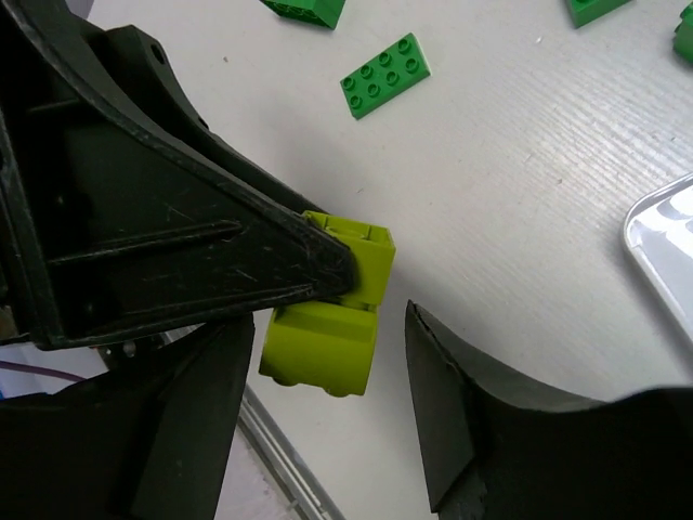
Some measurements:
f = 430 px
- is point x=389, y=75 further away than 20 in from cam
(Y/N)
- N
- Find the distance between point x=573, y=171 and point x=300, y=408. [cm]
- around 27.2 cm
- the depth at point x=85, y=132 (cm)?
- around 11.3 cm
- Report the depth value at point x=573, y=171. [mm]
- around 254 mm
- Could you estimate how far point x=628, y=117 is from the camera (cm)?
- around 24.0 cm
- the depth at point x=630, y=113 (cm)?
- around 23.9 cm
